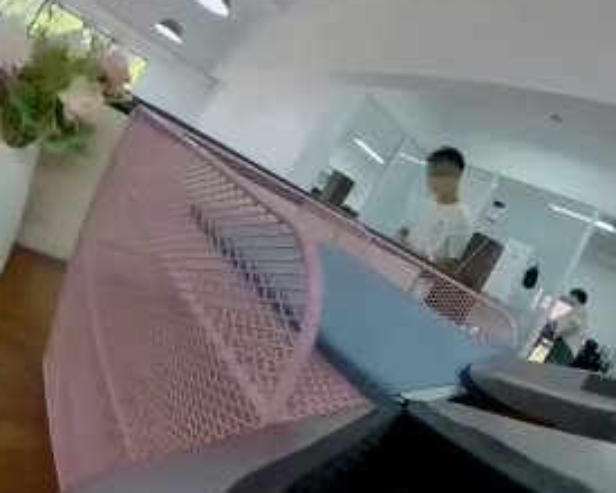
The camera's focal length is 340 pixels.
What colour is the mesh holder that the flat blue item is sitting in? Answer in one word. Pink
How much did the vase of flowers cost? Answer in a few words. Can't tell from the photo
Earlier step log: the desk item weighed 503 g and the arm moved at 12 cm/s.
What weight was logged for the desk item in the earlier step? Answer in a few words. 503 g
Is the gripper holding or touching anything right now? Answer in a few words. Can't tell; its tips aren't clearly visible
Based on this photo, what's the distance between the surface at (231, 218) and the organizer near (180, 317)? 0.04 metres
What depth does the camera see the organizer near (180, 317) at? 0.13 metres
